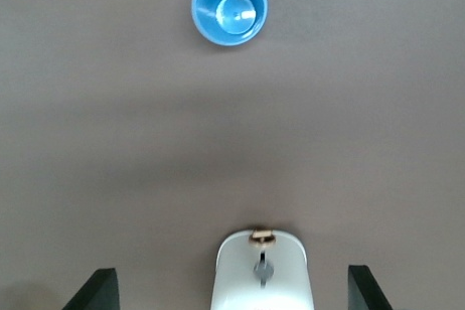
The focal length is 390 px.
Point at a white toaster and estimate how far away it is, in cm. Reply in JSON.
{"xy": [262, 301], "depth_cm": 45.4}
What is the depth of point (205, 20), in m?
0.479
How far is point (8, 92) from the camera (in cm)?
56.1
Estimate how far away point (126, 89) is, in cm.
55.5
